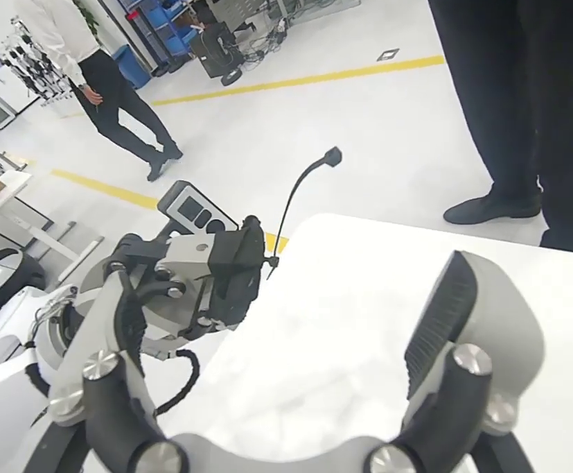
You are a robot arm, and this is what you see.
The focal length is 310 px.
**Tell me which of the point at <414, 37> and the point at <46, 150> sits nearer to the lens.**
the point at <414, 37>

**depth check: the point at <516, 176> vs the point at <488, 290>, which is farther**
the point at <516, 176>

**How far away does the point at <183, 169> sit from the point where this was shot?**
around 265 cm

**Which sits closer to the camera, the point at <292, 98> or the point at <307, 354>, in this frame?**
the point at <307, 354>

